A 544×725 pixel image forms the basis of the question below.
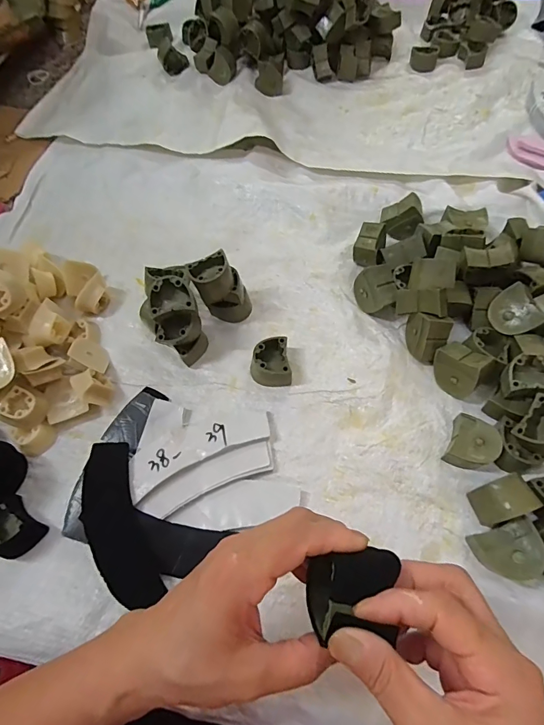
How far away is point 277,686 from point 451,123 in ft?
2.437

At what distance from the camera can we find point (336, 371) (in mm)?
436

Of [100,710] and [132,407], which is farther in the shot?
[132,407]

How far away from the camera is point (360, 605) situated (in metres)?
0.215

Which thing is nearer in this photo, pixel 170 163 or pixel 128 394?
pixel 128 394

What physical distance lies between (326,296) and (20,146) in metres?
0.579

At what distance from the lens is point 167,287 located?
1.327 feet

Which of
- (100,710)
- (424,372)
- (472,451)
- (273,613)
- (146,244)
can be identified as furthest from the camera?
(146,244)

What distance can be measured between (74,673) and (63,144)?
703 millimetres

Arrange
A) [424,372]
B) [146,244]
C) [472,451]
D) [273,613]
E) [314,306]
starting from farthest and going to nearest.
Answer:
1. [146,244]
2. [314,306]
3. [424,372]
4. [472,451]
5. [273,613]

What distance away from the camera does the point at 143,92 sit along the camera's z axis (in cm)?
69.8

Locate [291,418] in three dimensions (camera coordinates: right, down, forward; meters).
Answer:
(0.020, 0.059, 0.421)

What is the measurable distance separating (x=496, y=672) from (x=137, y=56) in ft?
3.139

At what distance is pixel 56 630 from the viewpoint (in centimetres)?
33.8

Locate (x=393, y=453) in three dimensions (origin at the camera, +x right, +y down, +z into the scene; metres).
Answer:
(0.119, 0.089, 0.391)

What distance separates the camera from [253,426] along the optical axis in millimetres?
410

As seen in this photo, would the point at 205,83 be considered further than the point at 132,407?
Yes

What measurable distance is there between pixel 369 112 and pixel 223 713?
783 millimetres

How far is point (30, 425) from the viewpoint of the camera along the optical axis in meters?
0.422

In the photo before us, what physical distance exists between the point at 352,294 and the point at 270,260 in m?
0.115

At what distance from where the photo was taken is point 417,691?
18.6 cm

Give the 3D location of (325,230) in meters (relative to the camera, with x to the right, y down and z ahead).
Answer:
(0.071, -0.174, 0.528)

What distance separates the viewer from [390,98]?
66.1cm
